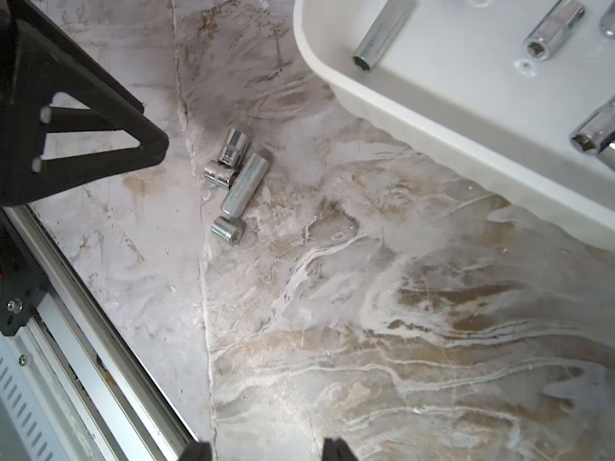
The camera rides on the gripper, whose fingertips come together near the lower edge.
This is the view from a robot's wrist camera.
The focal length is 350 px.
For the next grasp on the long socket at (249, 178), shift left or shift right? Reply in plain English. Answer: To reach the long socket at (249, 178), the hand has to go left.
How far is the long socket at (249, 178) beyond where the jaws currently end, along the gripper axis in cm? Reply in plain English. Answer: The fingertips would come level with the long socket at (249, 178) after a forward move of 20.0 centimetres.
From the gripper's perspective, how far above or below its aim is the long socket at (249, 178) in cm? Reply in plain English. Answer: In the gripper frame, the vertical correction needed to align with the long socket at (249, 178) is 1.9 centimetres up.
